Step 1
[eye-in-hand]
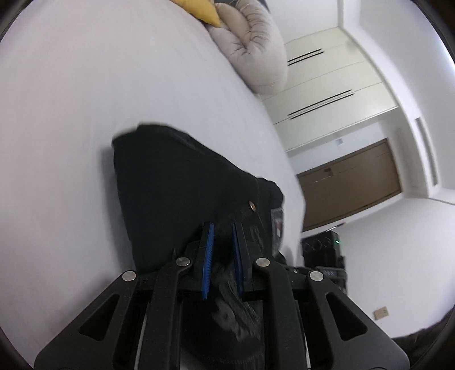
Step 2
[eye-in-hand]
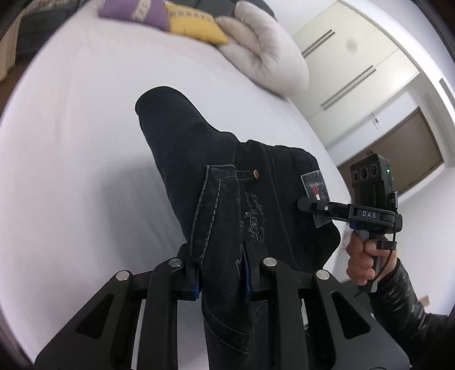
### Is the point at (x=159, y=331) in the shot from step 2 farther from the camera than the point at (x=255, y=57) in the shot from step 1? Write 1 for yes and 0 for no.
0

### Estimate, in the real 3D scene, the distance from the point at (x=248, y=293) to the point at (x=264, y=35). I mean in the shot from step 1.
128.6 centimetres.

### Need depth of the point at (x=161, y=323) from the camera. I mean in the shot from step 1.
4.6 centimetres.

